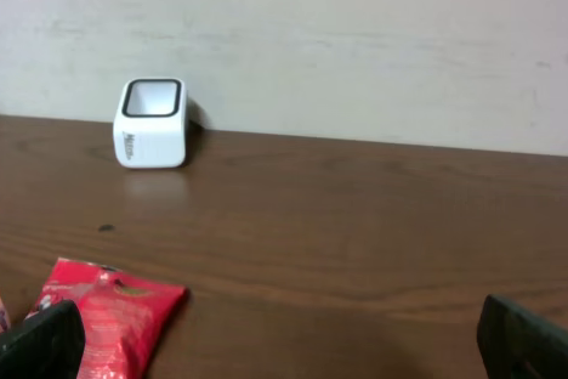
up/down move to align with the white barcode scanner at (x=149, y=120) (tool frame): 0.05 meters down
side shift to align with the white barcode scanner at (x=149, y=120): 0.15 meters left
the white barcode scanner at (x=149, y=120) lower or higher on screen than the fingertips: higher
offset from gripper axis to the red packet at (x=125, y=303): 0.10 meters left; 0.11 meters down
